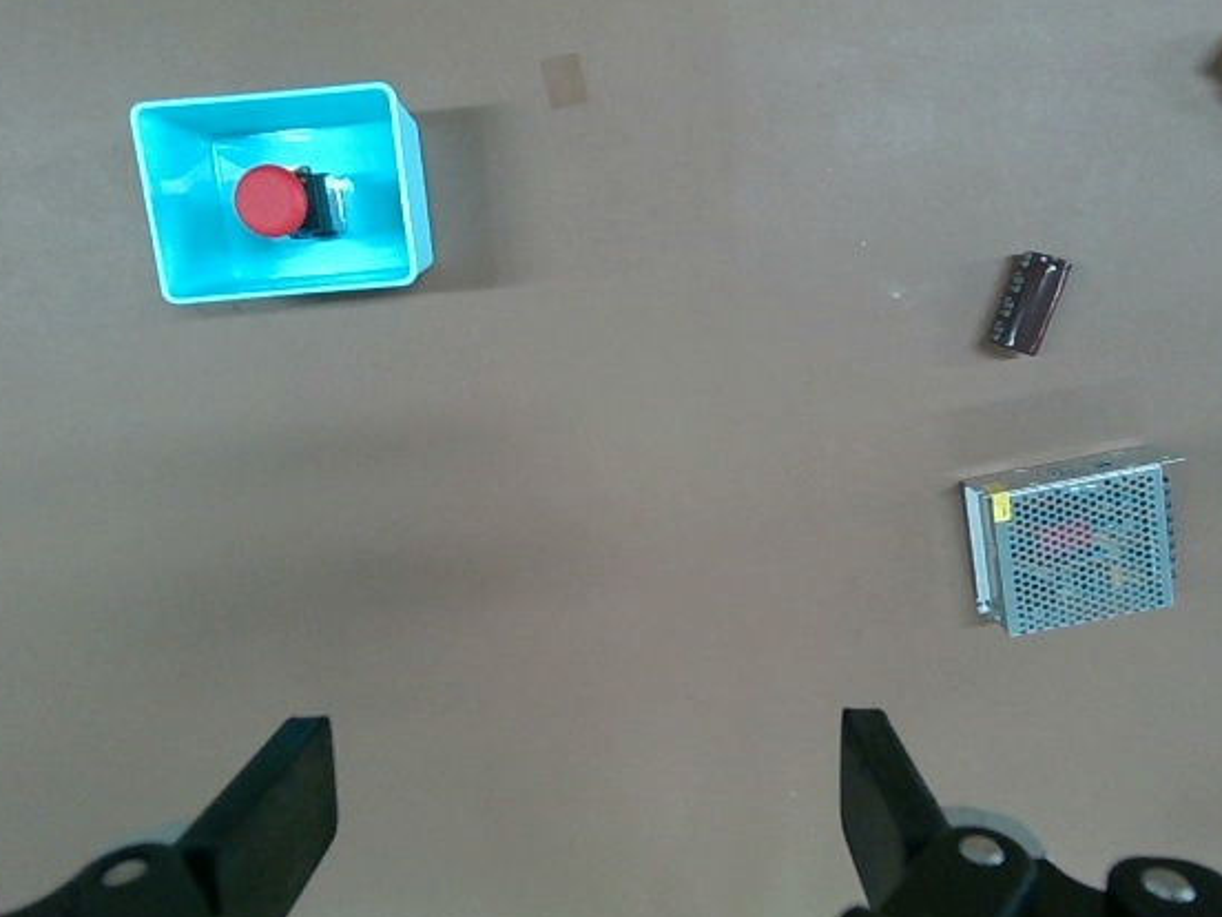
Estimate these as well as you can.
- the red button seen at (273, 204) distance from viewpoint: 46 cm
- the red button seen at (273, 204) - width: 4 cm
